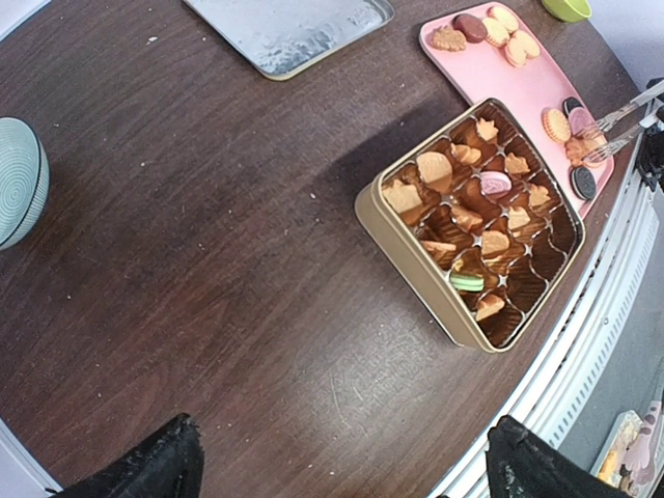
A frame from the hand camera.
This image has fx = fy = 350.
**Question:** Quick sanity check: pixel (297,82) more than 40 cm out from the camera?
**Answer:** no

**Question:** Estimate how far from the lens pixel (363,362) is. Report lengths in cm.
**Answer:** 29.2 cm

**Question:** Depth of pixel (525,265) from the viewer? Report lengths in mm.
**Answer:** 297 mm

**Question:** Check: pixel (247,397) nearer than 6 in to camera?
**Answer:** no

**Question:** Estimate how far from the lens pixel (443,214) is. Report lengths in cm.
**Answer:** 27.6 cm

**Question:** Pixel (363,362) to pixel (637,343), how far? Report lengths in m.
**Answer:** 0.463 m

